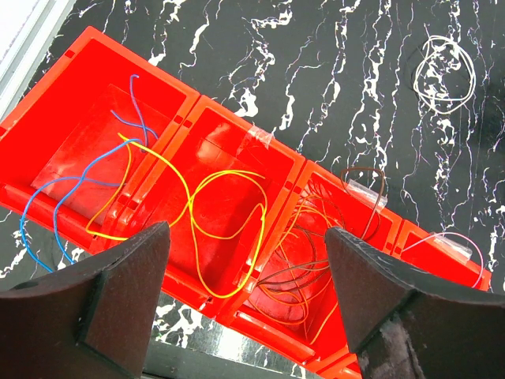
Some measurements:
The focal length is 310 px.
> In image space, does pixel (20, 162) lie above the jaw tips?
Yep.
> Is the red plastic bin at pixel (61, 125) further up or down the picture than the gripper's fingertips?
In the picture, the red plastic bin at pixel (61, 125) appears further up.
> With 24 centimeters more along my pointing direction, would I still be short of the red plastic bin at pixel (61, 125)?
Nope
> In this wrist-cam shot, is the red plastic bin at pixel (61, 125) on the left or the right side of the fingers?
Should be left.
